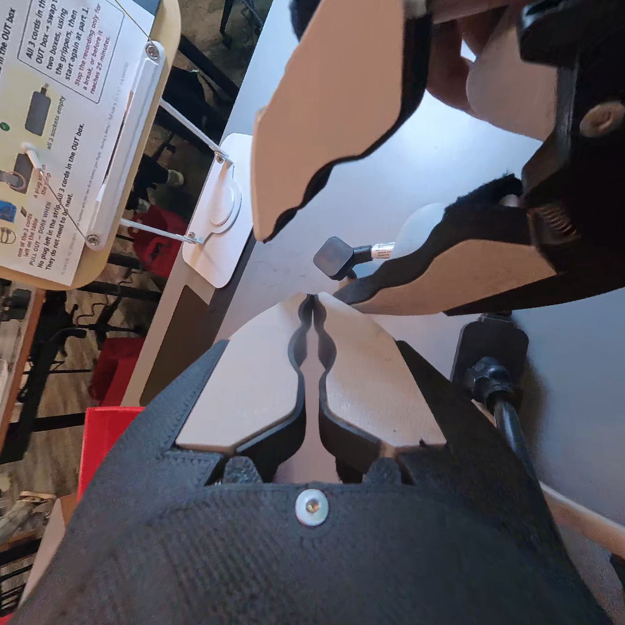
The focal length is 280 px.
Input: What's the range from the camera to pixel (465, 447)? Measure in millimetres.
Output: around 63 millimetres
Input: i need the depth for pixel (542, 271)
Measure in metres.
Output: around 0.081 metres
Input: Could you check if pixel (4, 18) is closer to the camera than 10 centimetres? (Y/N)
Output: N
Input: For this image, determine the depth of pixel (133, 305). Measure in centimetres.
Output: around 239.4 centimetres
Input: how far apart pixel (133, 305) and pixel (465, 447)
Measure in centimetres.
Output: around 280.5 centimetres
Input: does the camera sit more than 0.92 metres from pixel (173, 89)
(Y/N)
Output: Y
